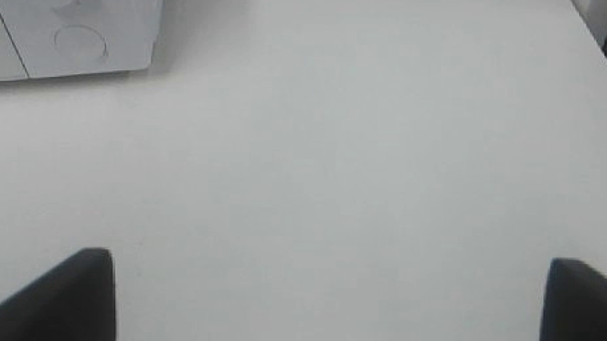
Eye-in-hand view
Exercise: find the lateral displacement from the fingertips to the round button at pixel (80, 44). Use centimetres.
Left by 18.1 cm
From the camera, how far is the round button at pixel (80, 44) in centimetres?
49.2 cm
